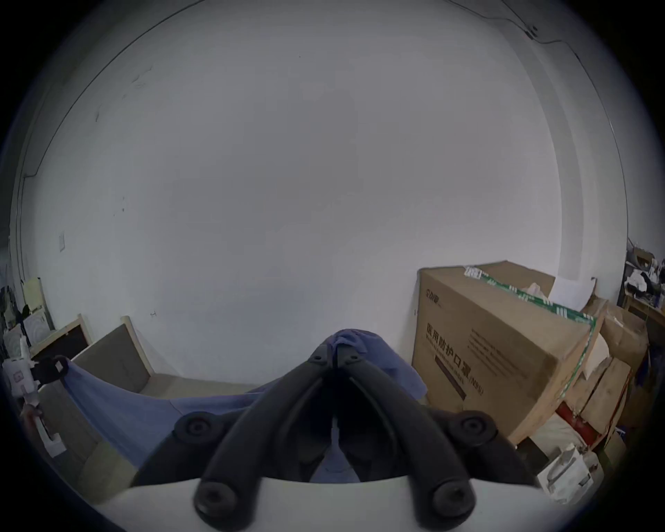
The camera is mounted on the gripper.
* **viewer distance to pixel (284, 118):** 56.1 cm
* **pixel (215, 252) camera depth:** 66.0 cm
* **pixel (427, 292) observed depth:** 69.0 cm
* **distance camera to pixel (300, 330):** 75.4 cm
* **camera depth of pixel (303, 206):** 64.7 cm
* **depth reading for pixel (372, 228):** 68.1 cm
